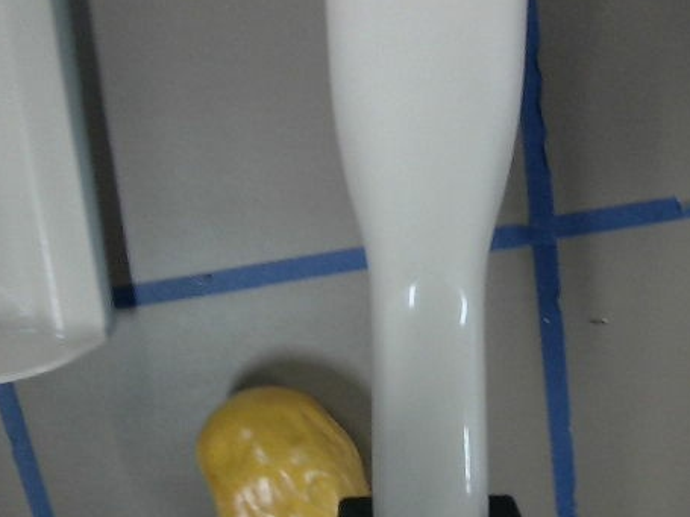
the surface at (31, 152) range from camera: 28 centimeters
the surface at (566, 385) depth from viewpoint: 30 centimeters
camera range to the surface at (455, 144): 13 centimeters
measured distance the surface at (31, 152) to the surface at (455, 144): 21 centimeters
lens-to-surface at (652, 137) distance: 27 centimeters
